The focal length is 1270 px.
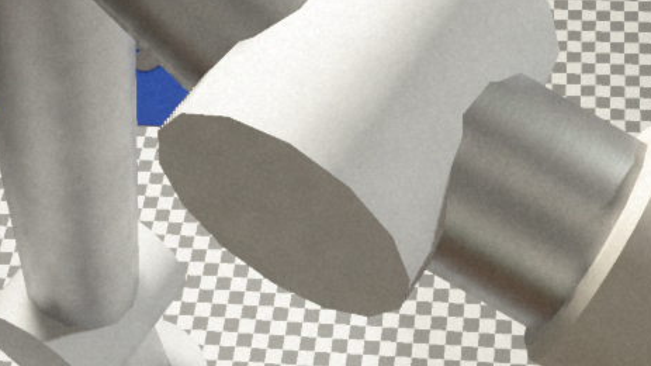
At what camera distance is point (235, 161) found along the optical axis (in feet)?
1.027

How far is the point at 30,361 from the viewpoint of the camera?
0.682 meters

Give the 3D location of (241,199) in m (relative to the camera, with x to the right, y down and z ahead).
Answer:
(-0.022, 0.004, 0.328)

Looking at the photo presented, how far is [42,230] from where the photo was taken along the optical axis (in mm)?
550

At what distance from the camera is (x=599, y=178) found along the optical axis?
0.314 m

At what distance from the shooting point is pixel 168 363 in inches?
29.99

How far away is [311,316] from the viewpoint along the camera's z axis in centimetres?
83.0

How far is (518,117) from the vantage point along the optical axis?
0.318 metres

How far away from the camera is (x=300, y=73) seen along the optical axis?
30.3cm

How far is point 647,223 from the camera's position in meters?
0.304
